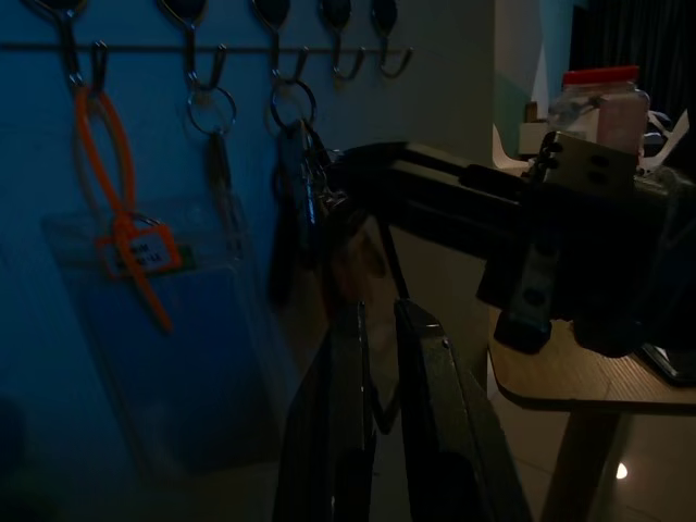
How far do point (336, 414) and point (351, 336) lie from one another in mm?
22

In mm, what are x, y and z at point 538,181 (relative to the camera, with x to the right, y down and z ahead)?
(59, -25, 132)

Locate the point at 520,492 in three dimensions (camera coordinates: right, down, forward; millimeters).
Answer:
(25, 34, 63)

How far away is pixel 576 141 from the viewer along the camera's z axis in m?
0.145

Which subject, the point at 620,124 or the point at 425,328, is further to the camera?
the point at 620,124

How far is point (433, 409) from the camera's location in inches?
2.88

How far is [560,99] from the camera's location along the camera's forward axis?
2.531 ft

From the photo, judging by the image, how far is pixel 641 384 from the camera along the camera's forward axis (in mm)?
372

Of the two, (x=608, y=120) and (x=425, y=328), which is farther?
(x=608, y=120)

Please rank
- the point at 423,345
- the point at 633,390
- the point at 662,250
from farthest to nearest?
the point at 633,390 > the point at 662,250 > the point at 423,345

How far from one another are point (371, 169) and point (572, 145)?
0.223 ft

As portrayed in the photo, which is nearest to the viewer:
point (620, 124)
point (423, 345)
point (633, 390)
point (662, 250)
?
point (423, 345)

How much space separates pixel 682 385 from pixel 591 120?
0.571 metres

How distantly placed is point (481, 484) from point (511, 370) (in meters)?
0.371

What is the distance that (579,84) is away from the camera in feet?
2.496

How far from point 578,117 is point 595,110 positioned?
0.033m

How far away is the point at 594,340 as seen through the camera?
14.8cm

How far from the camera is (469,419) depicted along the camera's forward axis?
7.2 centimetres

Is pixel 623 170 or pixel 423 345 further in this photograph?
pixel 623 170

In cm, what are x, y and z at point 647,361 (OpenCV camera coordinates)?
(27.6, 9.1, 39.3)

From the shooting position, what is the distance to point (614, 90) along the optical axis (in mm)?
758

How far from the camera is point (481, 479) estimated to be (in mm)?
63
